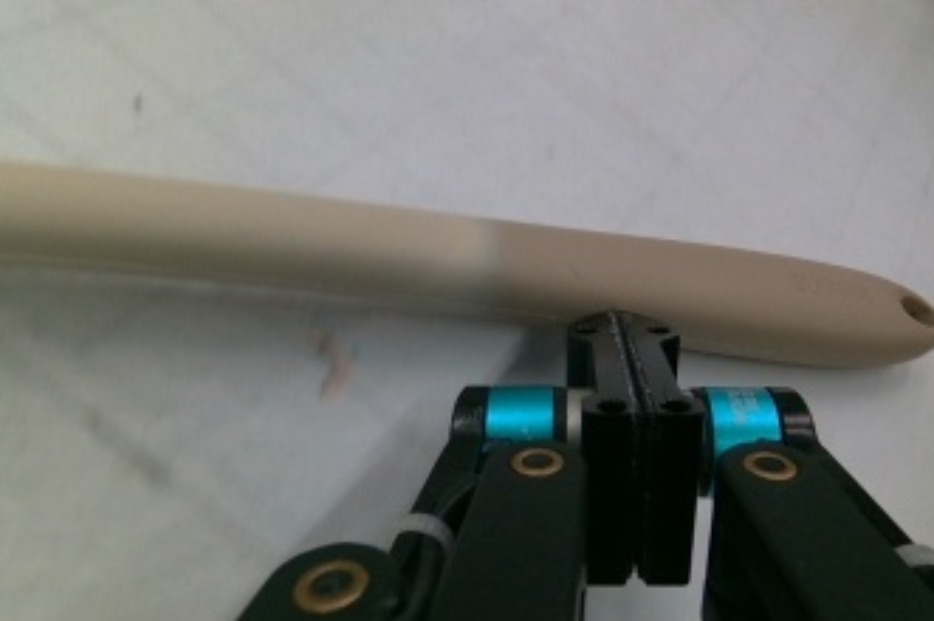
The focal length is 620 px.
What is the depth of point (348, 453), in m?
0.093
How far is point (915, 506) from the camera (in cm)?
14.3
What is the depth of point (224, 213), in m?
0.079
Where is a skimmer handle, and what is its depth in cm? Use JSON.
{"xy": [385, 255], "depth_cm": 8.4}
